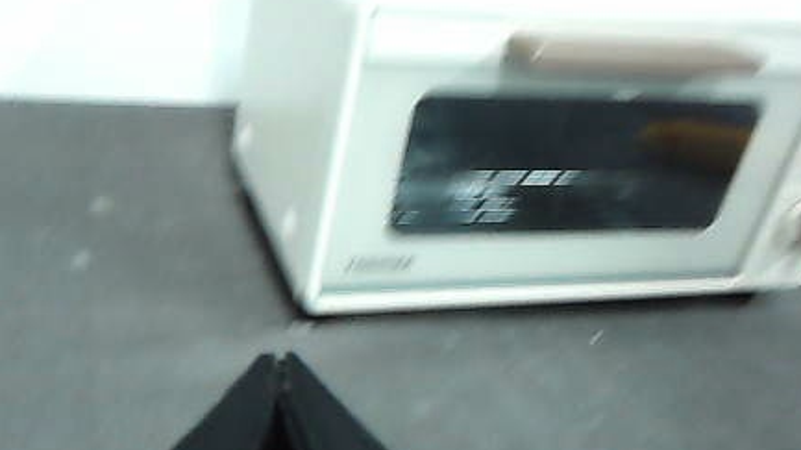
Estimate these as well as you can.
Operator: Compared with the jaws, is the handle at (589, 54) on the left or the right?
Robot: The side of the gripper that the handle at (589, 54) is on is the right.
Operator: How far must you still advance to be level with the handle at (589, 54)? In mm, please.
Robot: The forward distance from the fingertips along the approach axis to the handle at (589, 54) is 309 millimeters.
